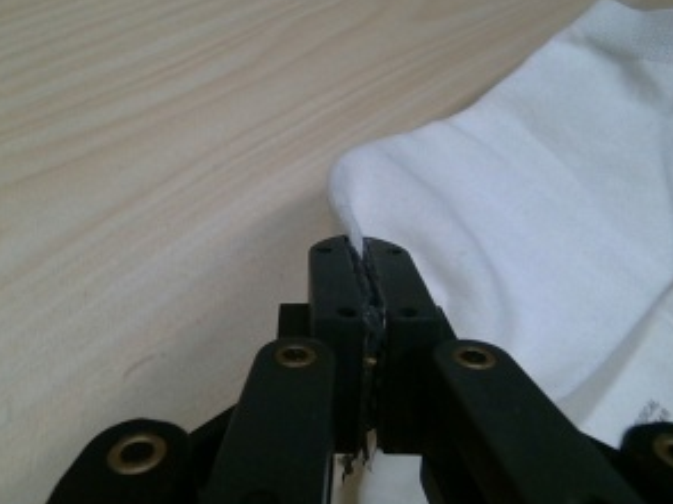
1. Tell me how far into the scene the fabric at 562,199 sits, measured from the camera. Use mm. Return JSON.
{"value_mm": 175}
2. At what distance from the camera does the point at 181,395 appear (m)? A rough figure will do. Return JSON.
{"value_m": 0.13}
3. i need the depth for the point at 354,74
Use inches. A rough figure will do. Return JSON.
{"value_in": 8}
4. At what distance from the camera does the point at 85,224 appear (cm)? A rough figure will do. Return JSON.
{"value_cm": 15}
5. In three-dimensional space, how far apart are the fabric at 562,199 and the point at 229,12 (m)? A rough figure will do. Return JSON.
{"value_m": 0.16}
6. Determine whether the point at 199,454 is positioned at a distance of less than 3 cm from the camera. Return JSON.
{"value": false}
